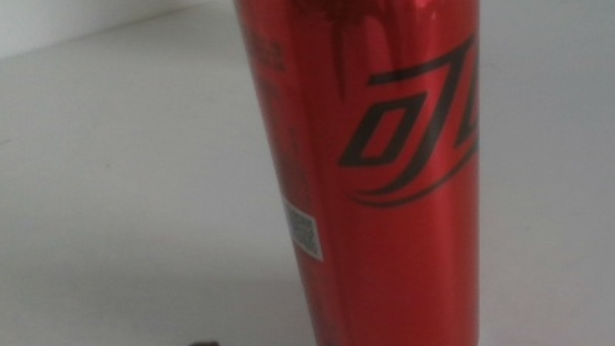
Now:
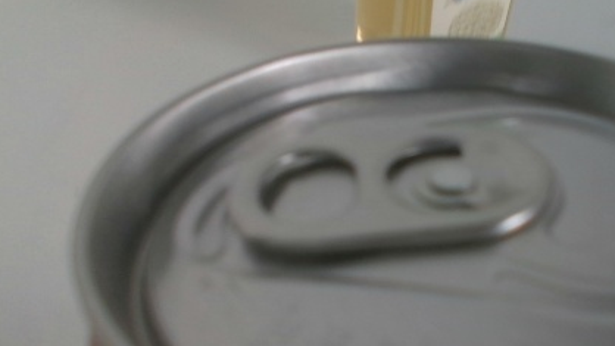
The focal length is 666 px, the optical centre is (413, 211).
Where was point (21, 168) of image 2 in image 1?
[87, 144]
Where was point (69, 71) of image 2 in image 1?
[114, 88]
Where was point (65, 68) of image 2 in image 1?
[110, 87]
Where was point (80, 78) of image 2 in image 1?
[122, 91]
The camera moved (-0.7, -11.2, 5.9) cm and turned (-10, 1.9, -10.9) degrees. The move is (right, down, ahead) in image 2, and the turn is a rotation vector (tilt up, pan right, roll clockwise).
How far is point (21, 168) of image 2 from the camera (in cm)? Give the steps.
Match in image 1: (87, 144)
Lens distortion: small
With the camera's turn undone = (87, 144) rotated by (10, -1.9, 10.9) degrees = (76, -46)
Parallax in y = -46 - 168 = -214 px
Pixels from centre = -46 - 211 = -257 px
Depth = (focal length · move down - pixels from centre · move ahead) / parallax = (666 · (-11.2) - (-257) · 5.9) / (-214) = (-7459.2 - (-1516.3)) / (-214) = -5942.9 / (-214) = 27.8 cm
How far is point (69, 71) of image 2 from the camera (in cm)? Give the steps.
Match in image 1: (114, 88)
Lens distortion: small
With the camera's turn undone = (114, 88) rotated by (10, -1.9, 10.9) degrees = (111, -102)
Parallax in y = -102 - 71 = -173 px
Pixels from centre = -102 - 211 = -313 px
Depth = (focal length · move down - pixels from centre · move ahead) / parallax = (666 · (-11.2) - (-313) · 5.9) / (-173) = (-7459.2 - (-1846.7)) / (-173) = -5612.5 / (-173) = 32.4 cm
